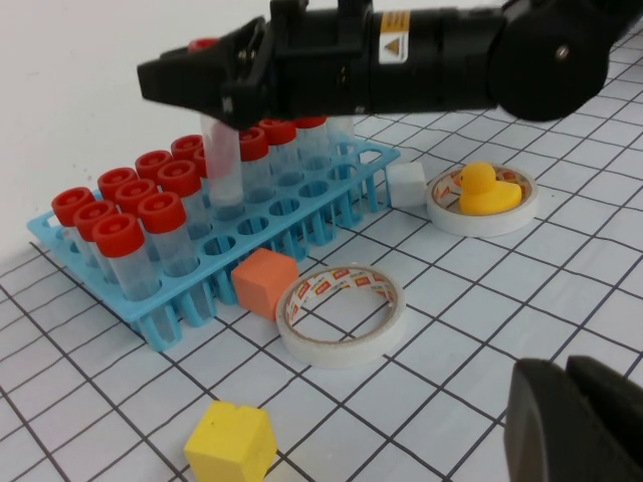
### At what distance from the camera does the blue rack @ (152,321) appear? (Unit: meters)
0.425m

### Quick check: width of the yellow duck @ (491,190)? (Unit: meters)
0.050m

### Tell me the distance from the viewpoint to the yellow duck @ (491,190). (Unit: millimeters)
506mm

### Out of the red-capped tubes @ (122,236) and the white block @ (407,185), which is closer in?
the red-capped tubes

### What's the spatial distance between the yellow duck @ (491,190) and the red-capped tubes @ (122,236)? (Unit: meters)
0.294m

